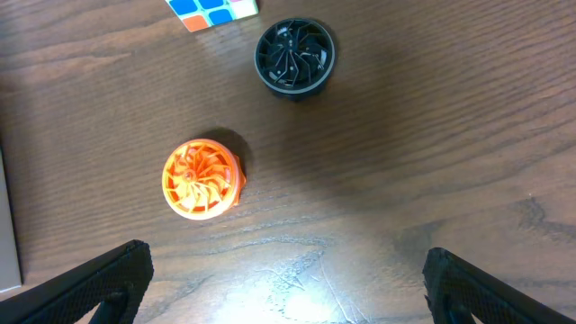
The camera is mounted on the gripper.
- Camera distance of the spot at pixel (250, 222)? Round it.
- Roughly 20 cm.
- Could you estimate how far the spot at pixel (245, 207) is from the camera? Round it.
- 20 cm, roughly.
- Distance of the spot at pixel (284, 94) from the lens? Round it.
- The depth is 19 cm.
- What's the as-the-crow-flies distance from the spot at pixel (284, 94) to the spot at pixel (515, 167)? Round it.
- Looks like 15 cm.
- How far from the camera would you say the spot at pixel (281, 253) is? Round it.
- Its depth is about 20 cm.
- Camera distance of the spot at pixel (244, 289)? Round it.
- Maybe 20 cm.
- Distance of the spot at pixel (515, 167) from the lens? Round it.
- The depth is 18 cm.
